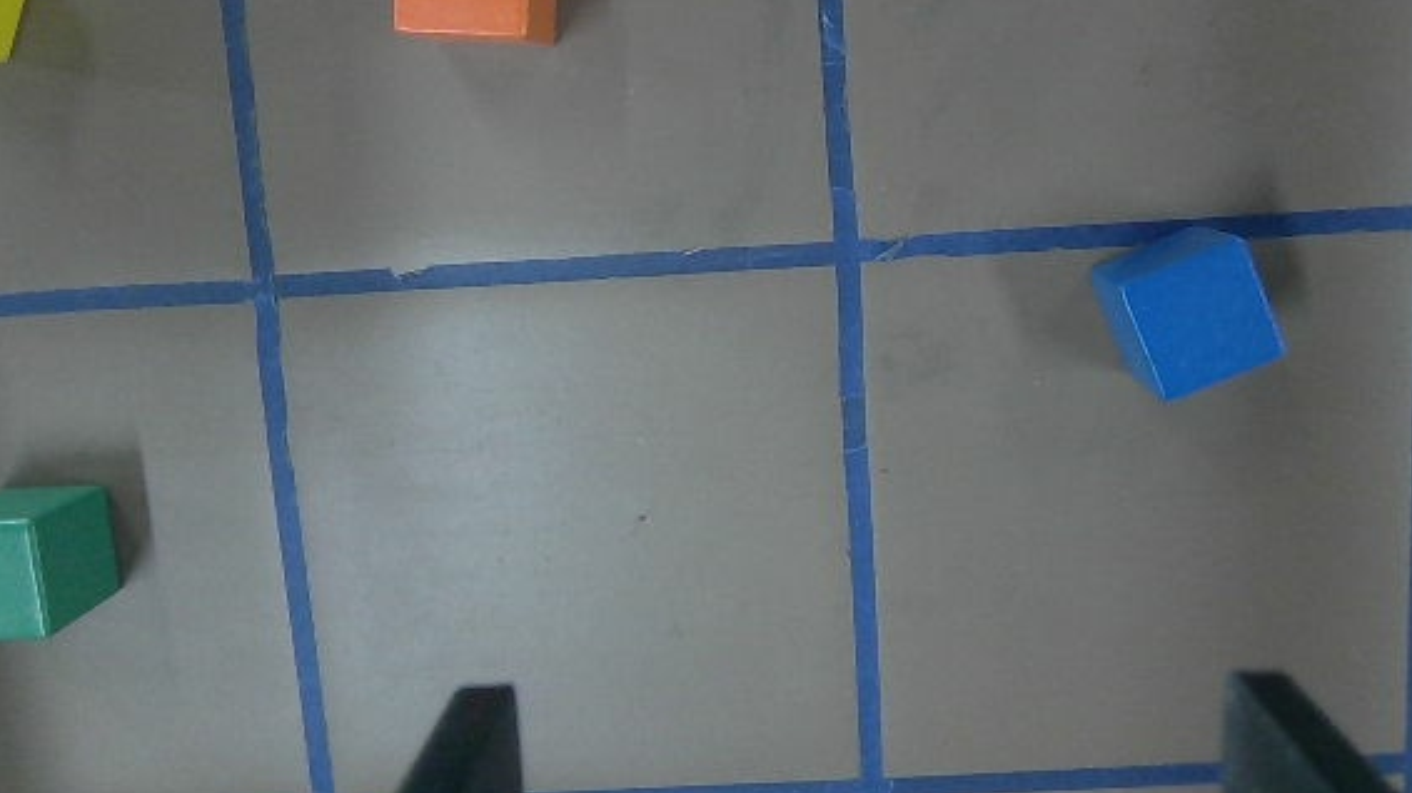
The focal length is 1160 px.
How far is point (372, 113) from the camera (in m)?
0.477
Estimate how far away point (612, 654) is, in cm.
50.6
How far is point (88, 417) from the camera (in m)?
0.497
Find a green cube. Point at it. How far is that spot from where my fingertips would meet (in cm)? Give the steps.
Where the fingertips would meet: at (863, 704), depth ≈ 16.0 cm
Green cube: at (43, 537), depth ≈ 45.8 cm
Forward = object depth − fingertip depth = 45.8 − 16.0 = 29.8 cm
Right of the fingertips ≈ -30.3 cm
Down from the fingertips ≈ 4.2 cm
Straight-line distance = √(forward² + right² + down²) = √(29.8² + (-30.3)² + 4.2²) = 42.7 cm
